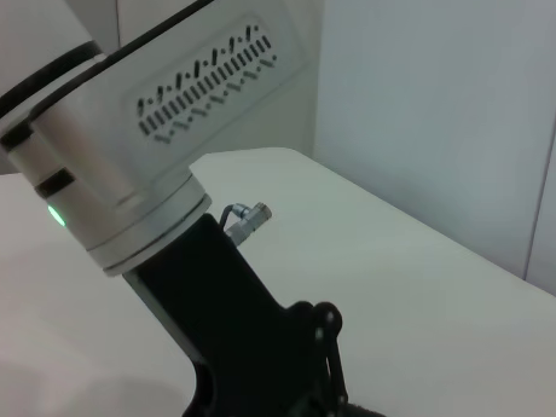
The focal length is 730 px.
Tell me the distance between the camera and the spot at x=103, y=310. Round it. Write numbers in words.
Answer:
fifty-four centimetres
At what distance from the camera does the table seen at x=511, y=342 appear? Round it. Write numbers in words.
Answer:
fifty-one centimetres
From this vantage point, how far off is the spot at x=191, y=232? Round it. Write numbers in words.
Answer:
thirty-one centimetres
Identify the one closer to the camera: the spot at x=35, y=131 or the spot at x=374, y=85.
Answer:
the spot at x=35, y=131
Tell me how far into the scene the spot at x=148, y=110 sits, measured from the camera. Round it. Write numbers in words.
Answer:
twenty-eight centimetres
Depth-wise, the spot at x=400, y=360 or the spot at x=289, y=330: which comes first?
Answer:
the spot at x=289, y=330
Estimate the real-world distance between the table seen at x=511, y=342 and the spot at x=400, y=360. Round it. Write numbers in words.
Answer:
nine centimetres
